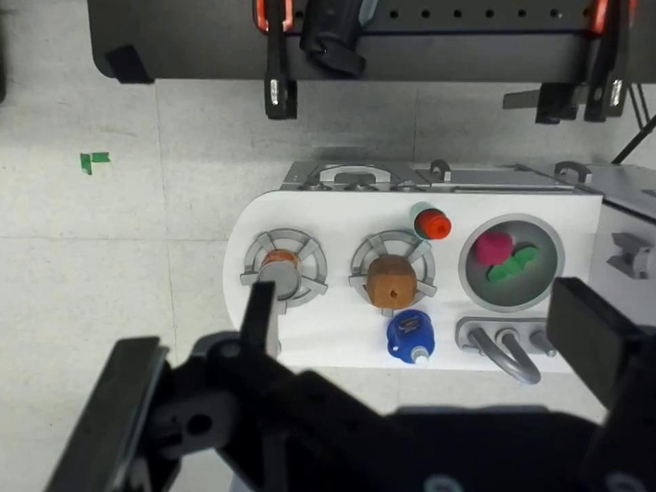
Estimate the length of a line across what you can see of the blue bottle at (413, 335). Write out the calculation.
Physical span ≈ 7.4 cm
Edges: (387, 337), (434, 335)
Span in pixels = √((434 − 387)² + (337 − 335)²) = 47 px
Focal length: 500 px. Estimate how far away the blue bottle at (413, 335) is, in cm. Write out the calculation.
Depth = focal length × physical span ÷ span in pixels = 500 × 7.4 ÷ 47 = 78.7 cm
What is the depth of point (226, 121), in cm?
119.6
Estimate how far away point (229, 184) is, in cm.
124.2
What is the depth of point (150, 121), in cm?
119.9
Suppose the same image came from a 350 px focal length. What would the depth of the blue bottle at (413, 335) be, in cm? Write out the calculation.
Depth = focal length × physical span ÷ span in pixels = 350 × 7.4 ÷ 47 = 55.1 cm
